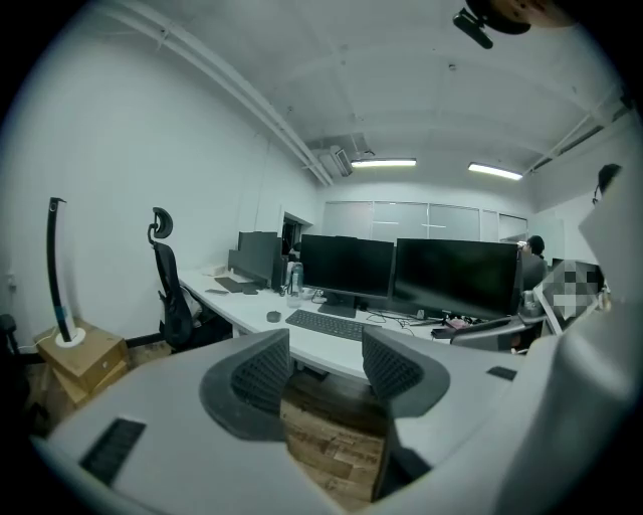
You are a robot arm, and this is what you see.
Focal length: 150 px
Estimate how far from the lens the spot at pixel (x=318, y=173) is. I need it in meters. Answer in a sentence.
It's 3.10 metres away.
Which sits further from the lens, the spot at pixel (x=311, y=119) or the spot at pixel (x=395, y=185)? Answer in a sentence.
The spot at pixel (x=395, y=185) is further away.
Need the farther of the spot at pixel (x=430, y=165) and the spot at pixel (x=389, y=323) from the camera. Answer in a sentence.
It's the spot at pixel (x=430, y=165).
